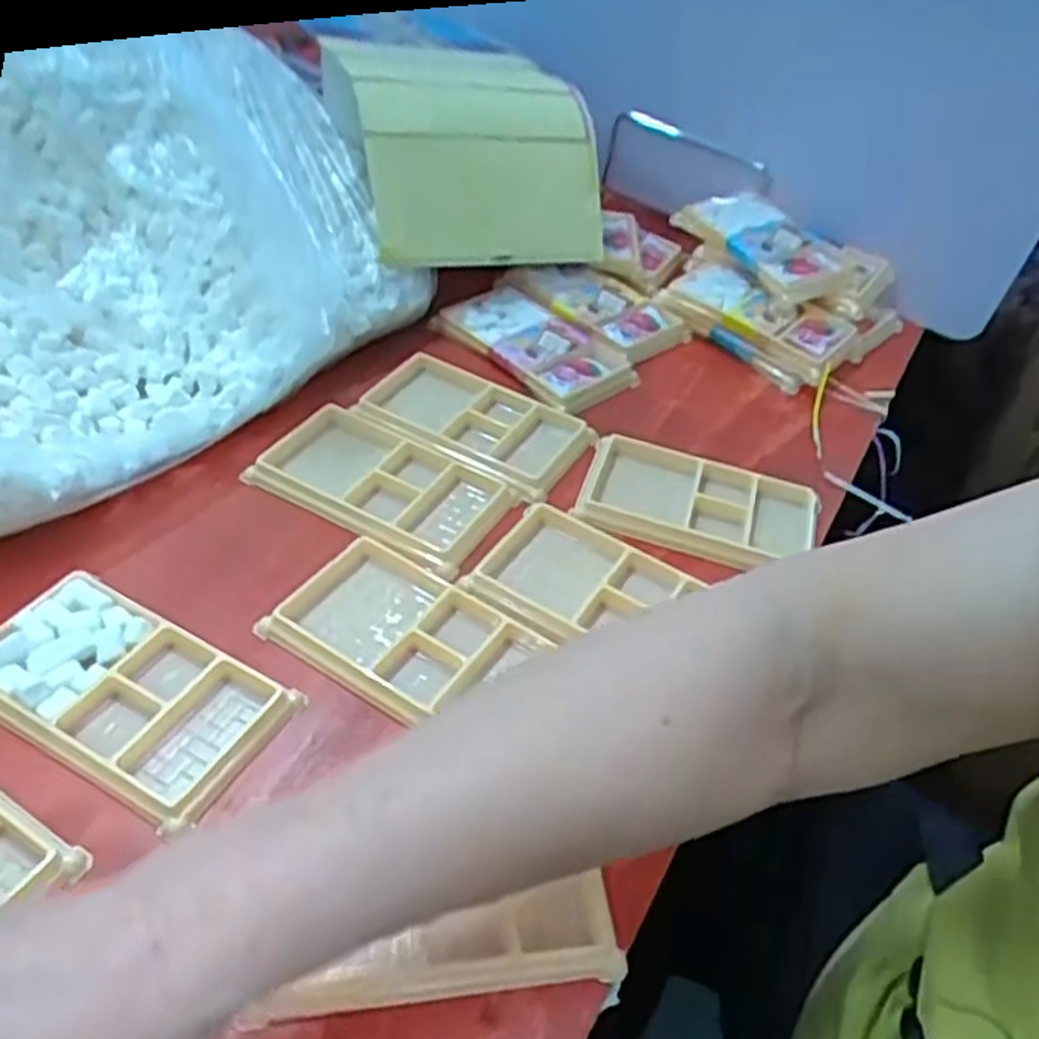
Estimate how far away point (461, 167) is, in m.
0.601
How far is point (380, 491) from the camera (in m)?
0.497
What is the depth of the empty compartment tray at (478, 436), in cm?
55.2
